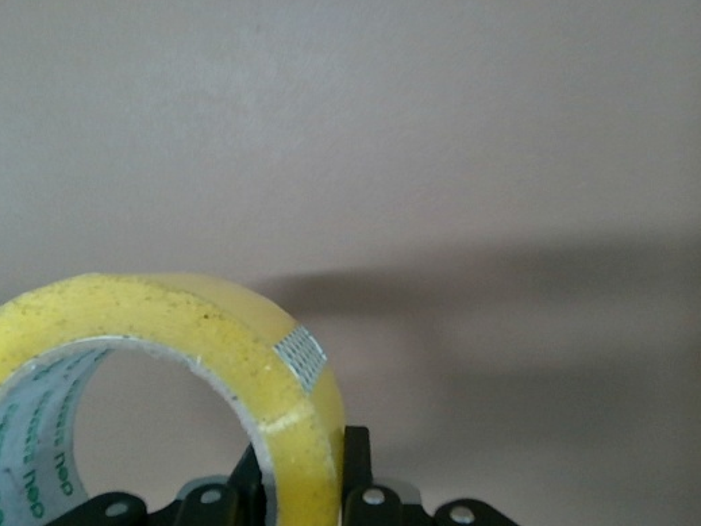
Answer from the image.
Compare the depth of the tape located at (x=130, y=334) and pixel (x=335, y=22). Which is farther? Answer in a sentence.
For the tape located at (x=130, y=334) versus pixel (x=335, y=22), the deeper object is pixel (x=335, y=22).

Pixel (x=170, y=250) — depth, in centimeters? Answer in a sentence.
Looking through the camera, pixel (x=170, y=250) is about 27.3 cm away.

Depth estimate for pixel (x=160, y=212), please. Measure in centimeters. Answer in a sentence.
The range from the camera to pixel (x=160, y=212) is 27.1 cm.

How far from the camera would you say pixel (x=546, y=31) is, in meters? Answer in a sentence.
The range from the camera to pixel (x=546, y=31) is 0.233 m.

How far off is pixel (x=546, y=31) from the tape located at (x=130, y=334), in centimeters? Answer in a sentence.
Between the tape located at (x=130, y=334) and pixel (x=546, y=31), the distance is 21.4 cm.

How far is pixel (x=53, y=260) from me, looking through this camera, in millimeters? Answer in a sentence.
Relative to the camera, pixel (x=53, y=260) sits at a depth of 284 mm.

